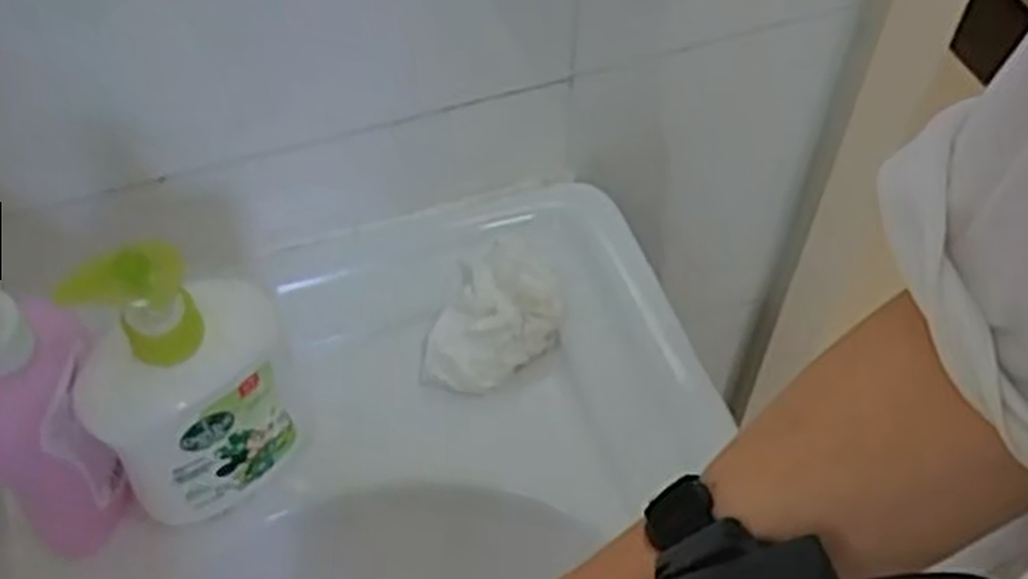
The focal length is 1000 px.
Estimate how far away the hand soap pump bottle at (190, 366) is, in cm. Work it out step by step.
Edges: (153, 241), (202, 520)
Physical size ≈ 12.9 cm
Apparent size = √((202 - 153)² + (520 - 241)²) = 283 px
Depth = focal length × physical size / apparent size = 1000 × 12.9 / 283 = 45.6 cm
